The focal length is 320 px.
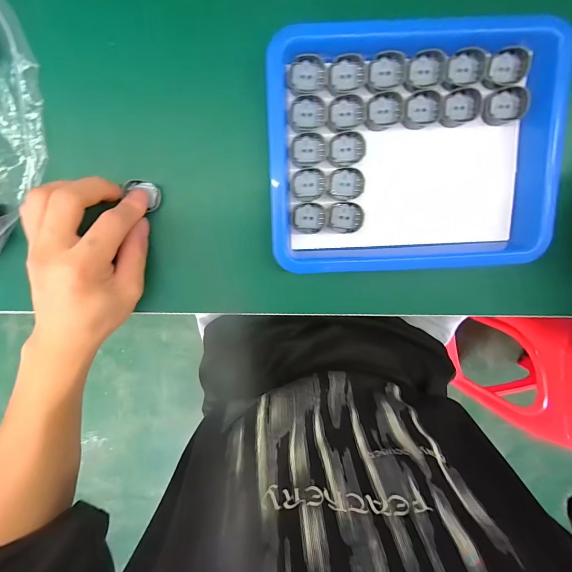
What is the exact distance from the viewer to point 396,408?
304 mm

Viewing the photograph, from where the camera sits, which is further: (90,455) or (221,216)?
(90,455)

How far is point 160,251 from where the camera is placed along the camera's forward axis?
0.269 m

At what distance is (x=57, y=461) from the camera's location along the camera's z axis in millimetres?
253

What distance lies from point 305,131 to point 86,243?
17.8cm

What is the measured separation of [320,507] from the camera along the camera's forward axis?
0.706ft

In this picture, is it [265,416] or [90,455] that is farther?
[90,455]

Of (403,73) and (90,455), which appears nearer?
(403,73)

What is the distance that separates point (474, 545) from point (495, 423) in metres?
1.223

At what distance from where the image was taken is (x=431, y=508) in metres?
0.218

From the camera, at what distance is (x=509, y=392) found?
0.883 meters

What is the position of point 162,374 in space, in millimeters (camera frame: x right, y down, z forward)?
(-436, 303, 1071)

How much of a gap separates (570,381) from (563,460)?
0.539 m

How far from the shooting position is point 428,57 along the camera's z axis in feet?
0.778

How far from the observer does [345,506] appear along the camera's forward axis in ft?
0.723

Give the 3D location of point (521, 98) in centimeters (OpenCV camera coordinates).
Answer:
(17.7, -14.4, 25.2)

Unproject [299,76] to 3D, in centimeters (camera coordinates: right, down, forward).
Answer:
(0.9, -15.7, 23.0)

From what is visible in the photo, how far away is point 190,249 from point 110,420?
106.9cm

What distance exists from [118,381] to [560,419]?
1.181 meters

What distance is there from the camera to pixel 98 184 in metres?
0.215

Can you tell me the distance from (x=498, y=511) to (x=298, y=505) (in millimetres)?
131
